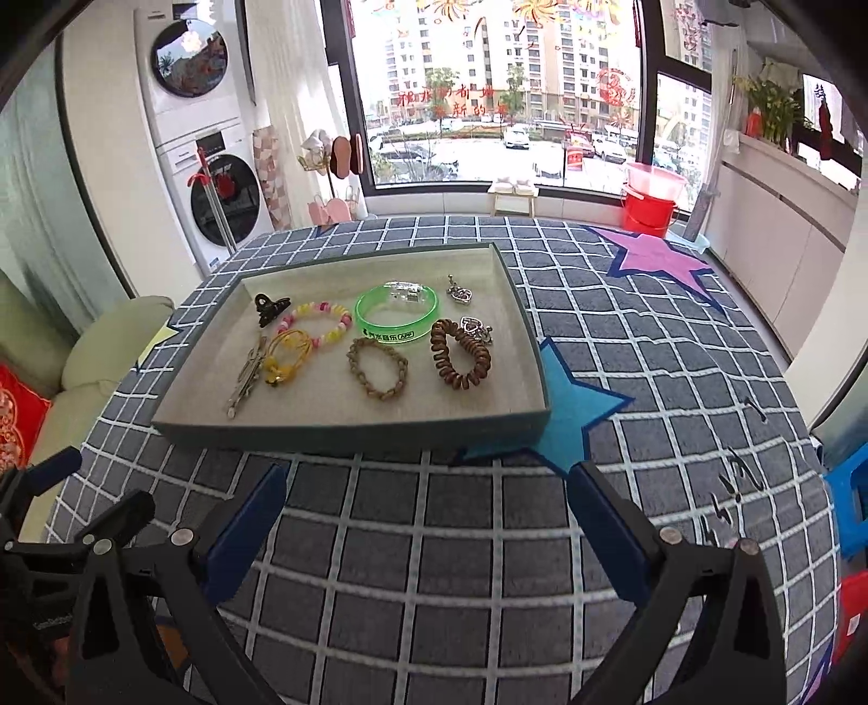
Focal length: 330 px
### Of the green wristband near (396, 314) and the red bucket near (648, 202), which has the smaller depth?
The green wristband

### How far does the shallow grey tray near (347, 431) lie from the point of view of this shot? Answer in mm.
183 millimetres

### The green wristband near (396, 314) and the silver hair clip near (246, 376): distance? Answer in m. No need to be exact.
0.14 metres

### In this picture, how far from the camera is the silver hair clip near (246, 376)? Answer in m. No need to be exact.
0.25 metres

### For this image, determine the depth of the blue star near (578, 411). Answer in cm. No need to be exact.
21 centimetres

